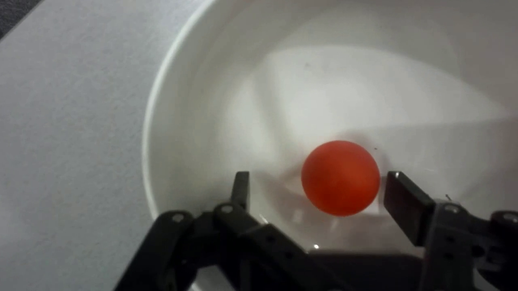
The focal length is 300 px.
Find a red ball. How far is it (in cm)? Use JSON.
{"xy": [340, 177], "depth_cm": 14.7}
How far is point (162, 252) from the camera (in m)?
0.094
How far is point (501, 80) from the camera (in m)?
0.130
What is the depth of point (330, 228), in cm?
18.2
